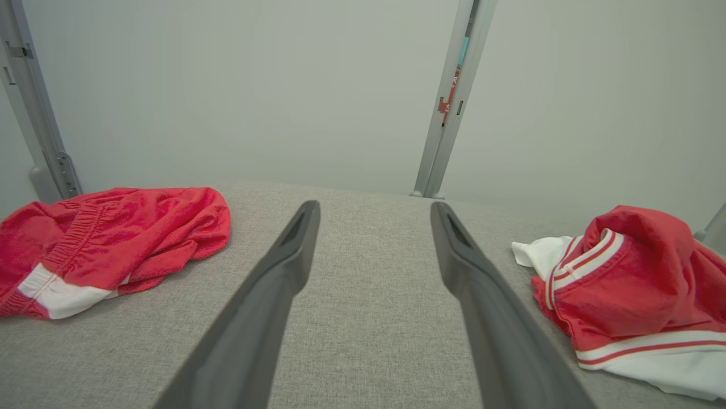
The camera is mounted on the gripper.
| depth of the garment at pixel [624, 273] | 23 cm |
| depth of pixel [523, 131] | 71 cm |
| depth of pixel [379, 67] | 64 cm |
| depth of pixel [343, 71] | 64 cm |
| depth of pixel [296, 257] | 8 cm |
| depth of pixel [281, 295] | 7 cm |
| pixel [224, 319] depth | 6 cm |
